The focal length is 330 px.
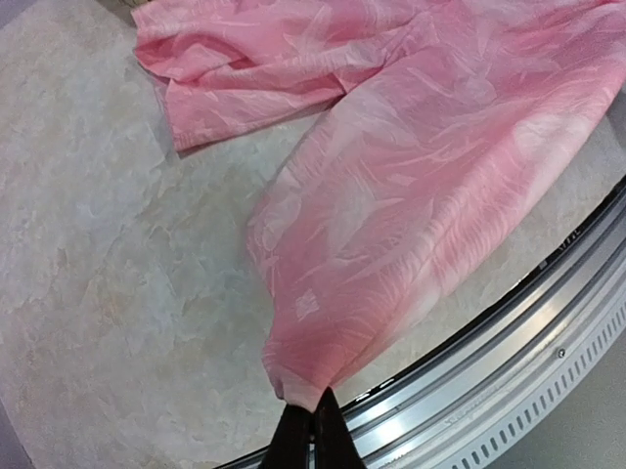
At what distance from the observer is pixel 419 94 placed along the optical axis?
0.265 meters

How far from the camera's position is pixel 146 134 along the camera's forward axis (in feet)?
0.932

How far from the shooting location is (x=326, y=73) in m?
0.283

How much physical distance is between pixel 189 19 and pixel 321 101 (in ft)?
0.588

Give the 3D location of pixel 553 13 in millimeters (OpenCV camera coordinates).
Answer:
(281, -251, 256)

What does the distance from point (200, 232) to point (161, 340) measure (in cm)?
9.8

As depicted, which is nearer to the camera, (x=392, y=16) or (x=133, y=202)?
(x=133, y=202)

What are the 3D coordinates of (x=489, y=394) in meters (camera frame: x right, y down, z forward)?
(0.162, 0.149, 0.246)

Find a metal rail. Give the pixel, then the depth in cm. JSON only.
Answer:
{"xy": [528, 362], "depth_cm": 25.1}

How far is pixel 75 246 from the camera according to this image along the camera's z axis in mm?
262

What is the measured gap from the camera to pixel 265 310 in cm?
25.7

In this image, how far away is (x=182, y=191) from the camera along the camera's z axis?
0.900ft

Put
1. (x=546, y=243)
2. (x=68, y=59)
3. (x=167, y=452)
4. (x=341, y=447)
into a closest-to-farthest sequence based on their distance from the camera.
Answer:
1. (x=341, y=447)
2. (x=167, y=452)
3. (x=546, y=243)
4. (x=68, y=59)

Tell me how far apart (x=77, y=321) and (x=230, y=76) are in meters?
0.269

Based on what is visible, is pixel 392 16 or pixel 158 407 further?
pixel 392 16

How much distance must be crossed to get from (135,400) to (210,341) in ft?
0.311

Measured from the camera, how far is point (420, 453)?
0.769ft

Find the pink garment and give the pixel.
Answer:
(411,195)

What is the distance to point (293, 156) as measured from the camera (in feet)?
0.905
